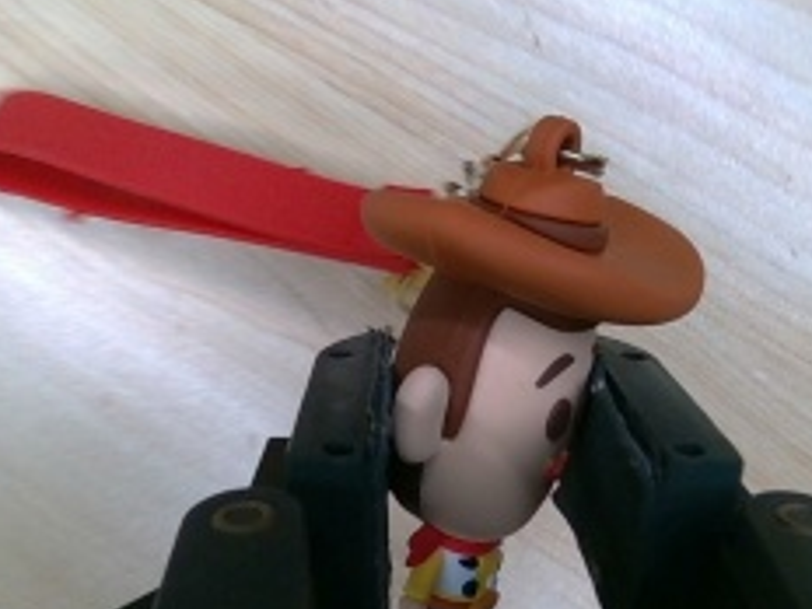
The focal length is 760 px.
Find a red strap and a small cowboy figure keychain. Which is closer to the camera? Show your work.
Red strap: at (113, 169), depth ≈ 15.3 cm
Small cowboy figure keychain: at (554, 257), depth ≈ 8.1 cm
Depths: 8.1 < 15.3
Answer: small cowboy figure keychain
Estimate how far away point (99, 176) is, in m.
0.15
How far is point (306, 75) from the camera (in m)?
0.17
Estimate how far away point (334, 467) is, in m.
0.07
